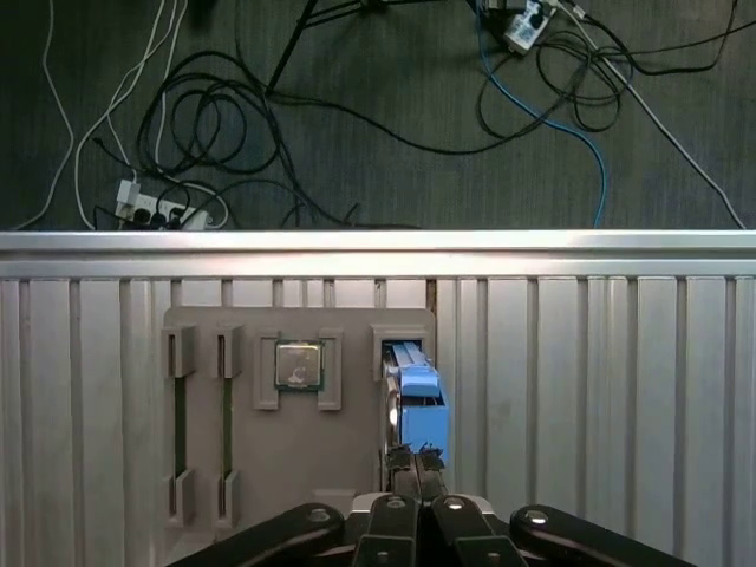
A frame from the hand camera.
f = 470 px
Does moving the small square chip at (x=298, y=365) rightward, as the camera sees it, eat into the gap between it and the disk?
yes

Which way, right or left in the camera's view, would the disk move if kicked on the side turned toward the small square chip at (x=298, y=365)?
right

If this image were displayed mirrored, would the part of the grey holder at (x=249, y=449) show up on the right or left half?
right

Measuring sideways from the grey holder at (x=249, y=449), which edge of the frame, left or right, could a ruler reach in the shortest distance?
left

